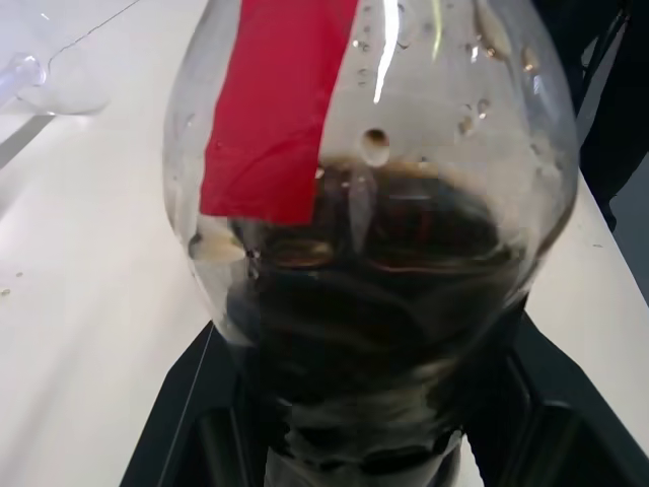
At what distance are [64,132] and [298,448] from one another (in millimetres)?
260

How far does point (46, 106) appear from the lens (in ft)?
0.873

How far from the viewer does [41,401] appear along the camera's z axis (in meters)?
0.133

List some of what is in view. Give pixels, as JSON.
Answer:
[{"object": "red label", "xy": [272, 113]}, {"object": "dark drink", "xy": [375, 305]}]

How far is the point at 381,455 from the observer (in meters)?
0.065

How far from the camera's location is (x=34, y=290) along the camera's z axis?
164 millimetres

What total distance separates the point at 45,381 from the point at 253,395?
113mm

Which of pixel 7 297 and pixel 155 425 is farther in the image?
pixel 7 297

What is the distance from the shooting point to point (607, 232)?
0.182m

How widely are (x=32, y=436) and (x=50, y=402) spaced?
0.011 m

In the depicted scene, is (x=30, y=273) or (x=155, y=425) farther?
(x=30, y=273)

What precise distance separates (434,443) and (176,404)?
42 mm

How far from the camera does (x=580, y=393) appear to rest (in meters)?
0.063

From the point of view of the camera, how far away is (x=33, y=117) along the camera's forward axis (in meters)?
0.257

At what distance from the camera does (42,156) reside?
0.751 feet

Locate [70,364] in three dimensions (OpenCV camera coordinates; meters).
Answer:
(-0.091, 0.043, 0.141)

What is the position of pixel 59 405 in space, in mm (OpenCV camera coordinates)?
(-88, 54, 132)
